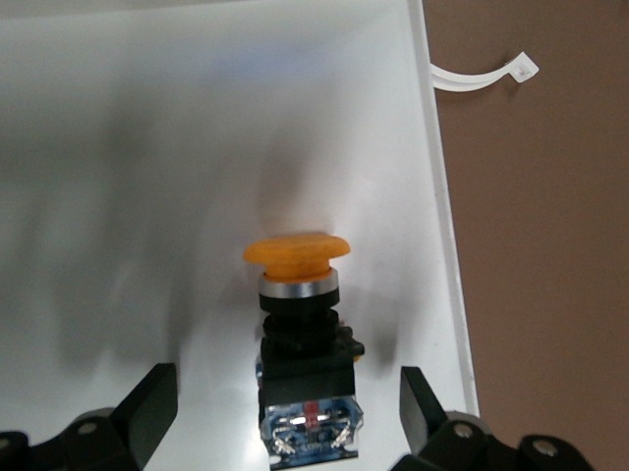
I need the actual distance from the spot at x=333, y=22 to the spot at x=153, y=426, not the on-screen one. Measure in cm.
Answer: 17.0
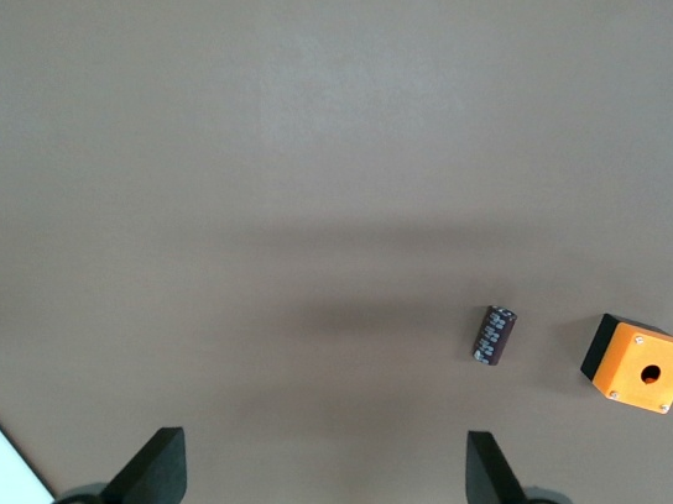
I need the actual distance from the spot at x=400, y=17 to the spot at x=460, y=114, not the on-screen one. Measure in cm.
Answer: 11.1
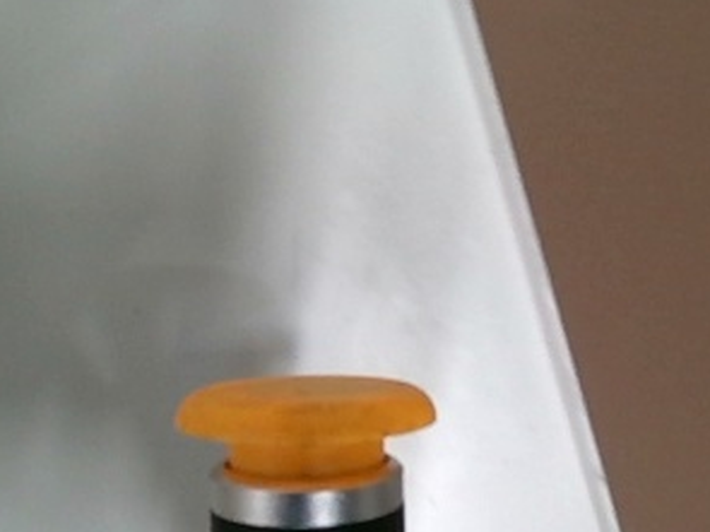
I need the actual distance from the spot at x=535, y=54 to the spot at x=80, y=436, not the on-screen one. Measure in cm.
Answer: 30.8
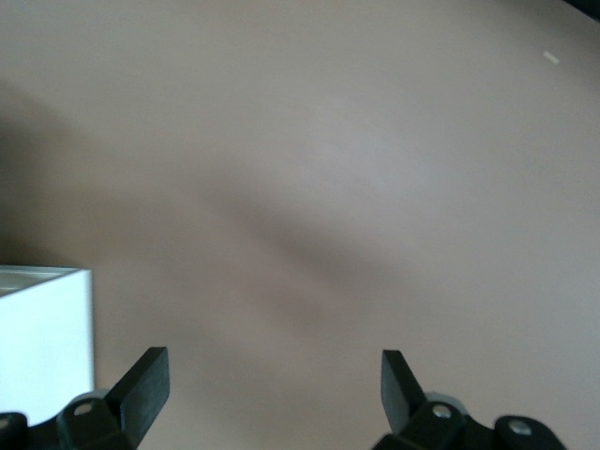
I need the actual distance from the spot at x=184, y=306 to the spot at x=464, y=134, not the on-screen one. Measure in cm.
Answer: 44.1
